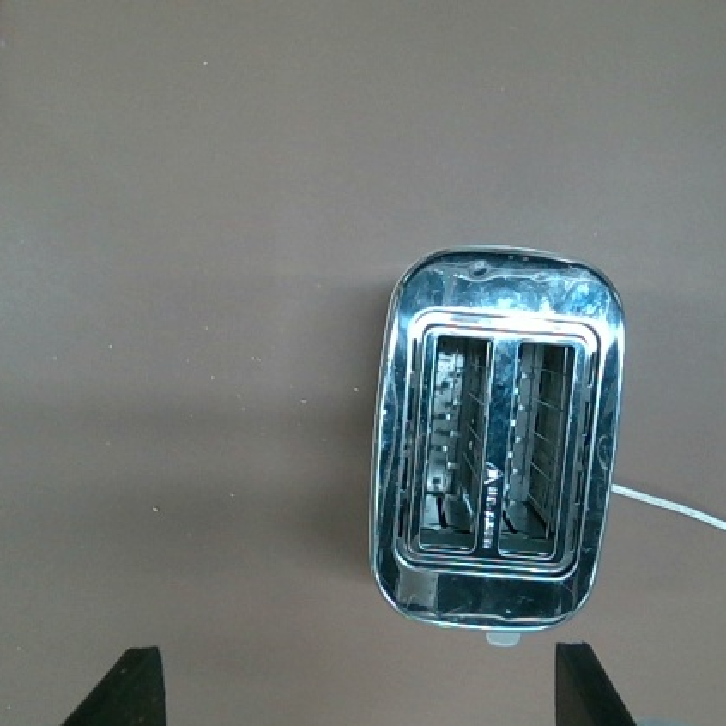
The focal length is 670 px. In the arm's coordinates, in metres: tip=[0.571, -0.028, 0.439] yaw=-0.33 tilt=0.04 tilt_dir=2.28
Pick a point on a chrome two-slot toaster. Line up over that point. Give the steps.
Chrome two-slot toaster: at (502, 455)
Spot straight below the gripper: (396, 467)
Offset right in the picture ~ 0.068 m
Offset up in the picture ~ 0.006 m
Picture right, in the arm's axes = (cos(yaw), sin(yaw)) = (cos(-0.33), sin(-0.33)) = (0.946, -0.324)
Picture up, in the arm's axes = (-sin(yaw), cos(yaw)) = (0.324, 0.946)
Move = offset right * picture right + offset up * picture up = 0.068 * (0.946, -0.324) + 0.006 * (0.324, 0.946) = (0.066, -0.016) m
Goal = tip + move = (0.571, -0.028) + (0.066, -0.016) = (0.637, -0.044) m
Length of the move = sqrt(0.066**2 + (-0.016)**2) = 0.068 m
Lined up to begin with (within 0.02 m)? 0.068 >= 0.02, so no
